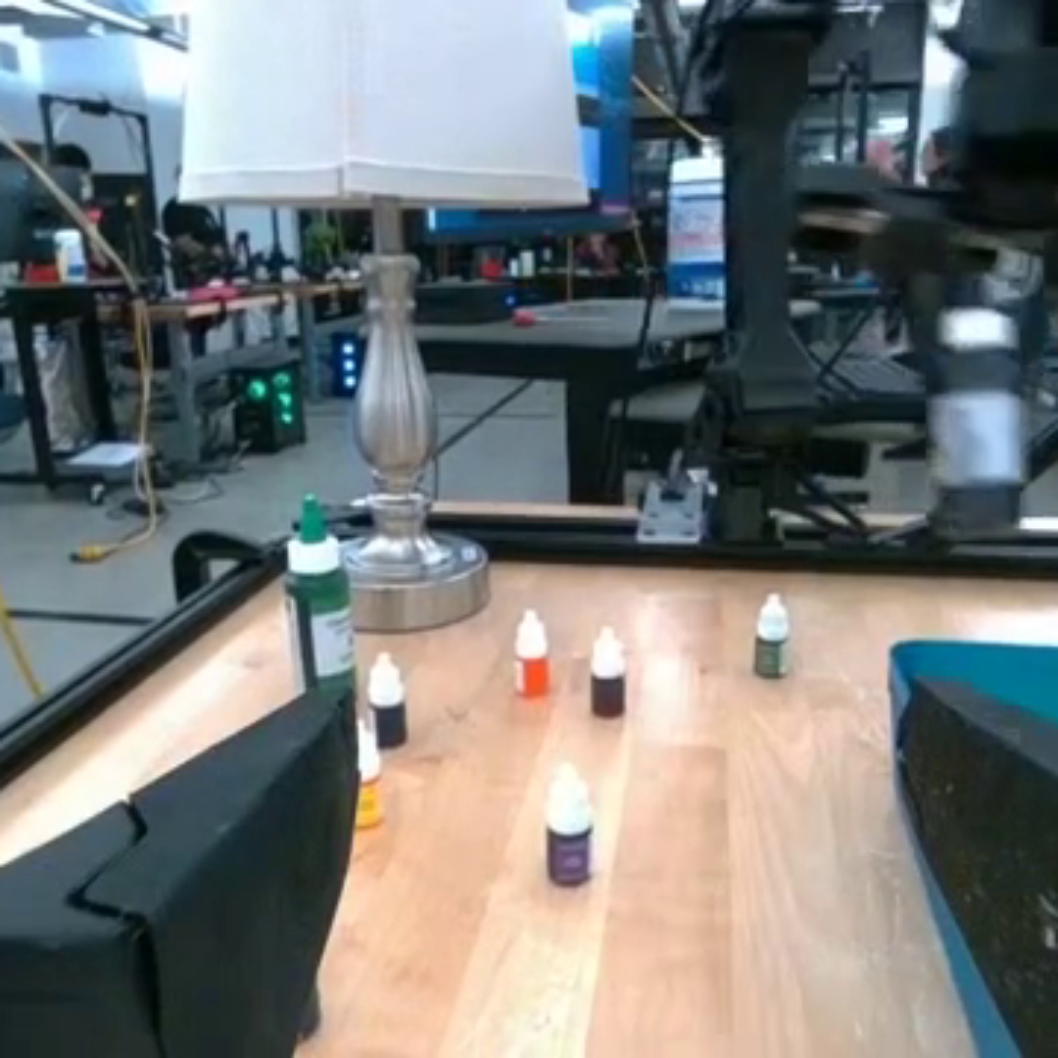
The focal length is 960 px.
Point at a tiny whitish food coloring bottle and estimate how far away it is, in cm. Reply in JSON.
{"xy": [568, 797], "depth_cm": 38.2}
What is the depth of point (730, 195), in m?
0.69
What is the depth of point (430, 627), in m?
0.65
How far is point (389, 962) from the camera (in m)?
0.35
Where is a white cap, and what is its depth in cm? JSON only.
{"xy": [386, 677], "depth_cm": 49.0}
